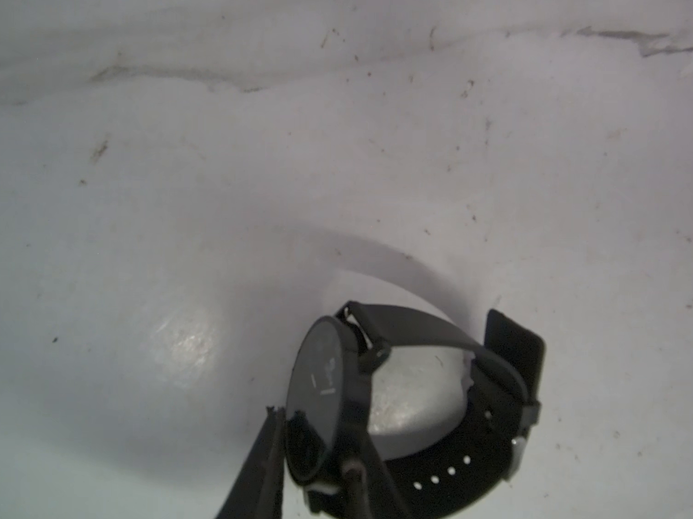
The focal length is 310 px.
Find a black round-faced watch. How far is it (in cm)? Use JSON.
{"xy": [383, 496], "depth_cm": 6.4}
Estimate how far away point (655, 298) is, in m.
0.114
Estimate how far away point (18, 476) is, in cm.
9.9
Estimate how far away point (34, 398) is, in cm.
9.7
